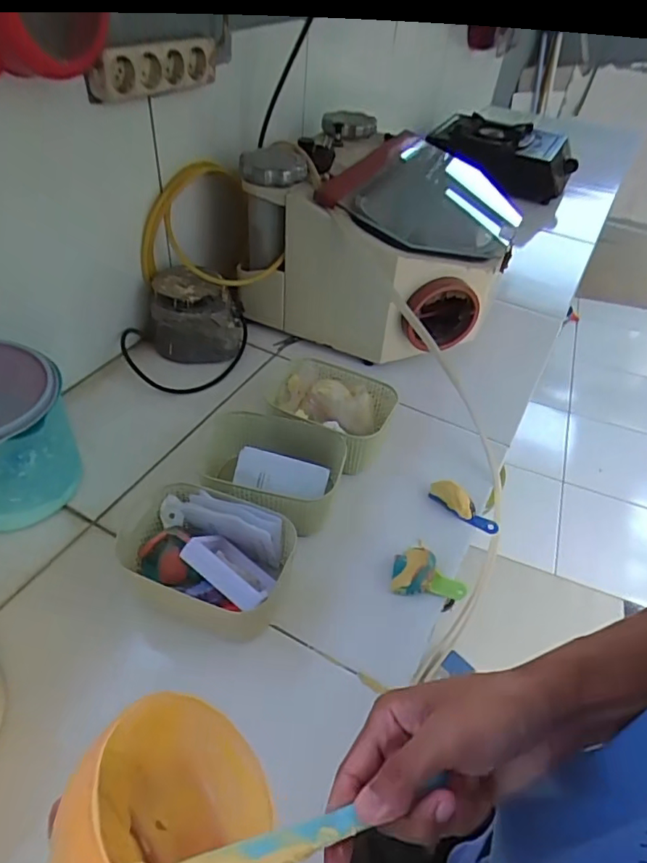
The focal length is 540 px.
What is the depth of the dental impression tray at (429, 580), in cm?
60.3
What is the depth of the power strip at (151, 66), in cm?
71.8
